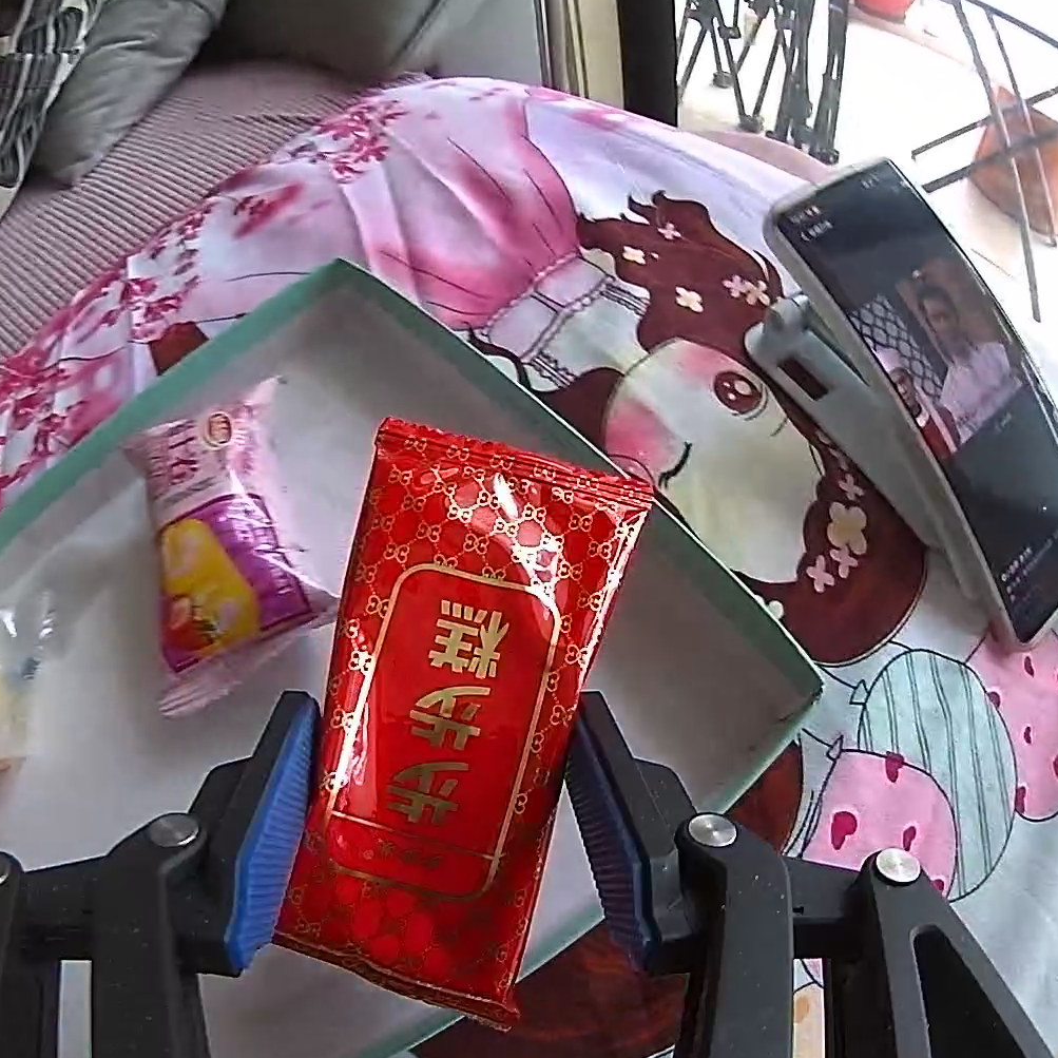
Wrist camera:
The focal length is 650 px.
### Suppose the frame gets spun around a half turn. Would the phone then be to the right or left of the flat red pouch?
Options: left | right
left

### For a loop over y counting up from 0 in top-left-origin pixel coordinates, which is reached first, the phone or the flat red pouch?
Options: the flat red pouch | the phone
the phone

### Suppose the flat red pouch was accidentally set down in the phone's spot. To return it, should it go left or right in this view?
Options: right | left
left

